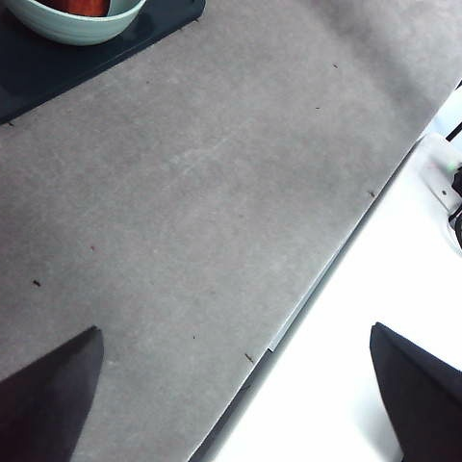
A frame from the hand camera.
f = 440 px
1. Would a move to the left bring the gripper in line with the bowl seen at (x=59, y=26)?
Yes.
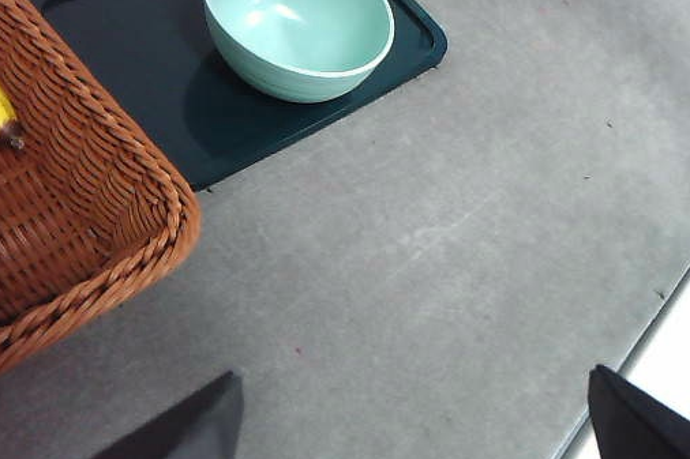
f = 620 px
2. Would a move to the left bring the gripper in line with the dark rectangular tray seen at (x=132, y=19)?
Yes.
